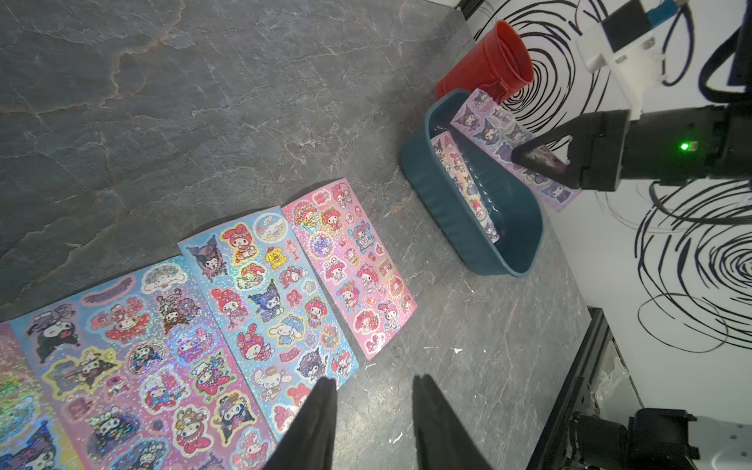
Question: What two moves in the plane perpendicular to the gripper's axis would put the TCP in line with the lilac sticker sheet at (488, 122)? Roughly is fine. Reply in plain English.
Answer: 15 centimeters right and 6 centimeters up, then it's aligned.

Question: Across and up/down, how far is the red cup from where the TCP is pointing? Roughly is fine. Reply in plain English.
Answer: 17 centimeters right and 13 centimeters up.

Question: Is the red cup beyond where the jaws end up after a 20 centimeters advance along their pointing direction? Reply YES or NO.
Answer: YES

